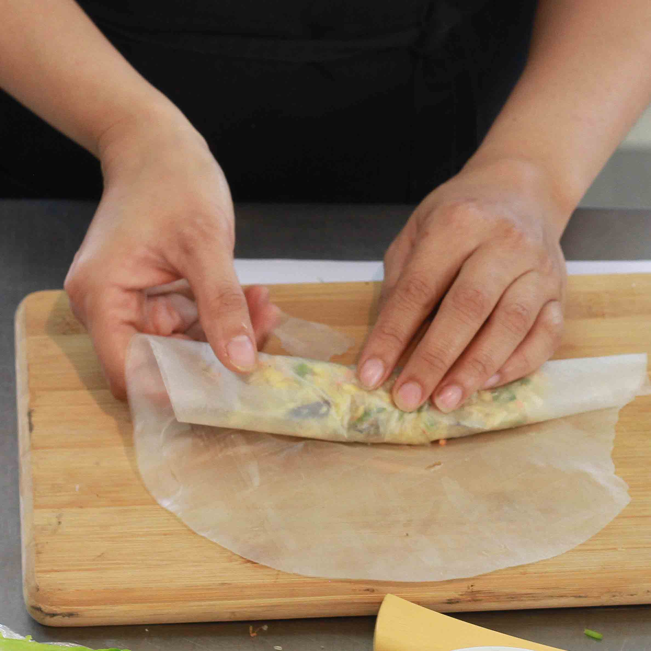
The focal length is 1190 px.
What's the span of the translucent rice paper wrapper along its longest direction? 21.0 centimetres
wondering how long the partially rolled spring roll is 21.0 centimetres
Distance, the partially rolled spring roll at pixel [365, 409] to the translucent rice paper wrapper at pixel [388, 480]? 3.9 centimetres
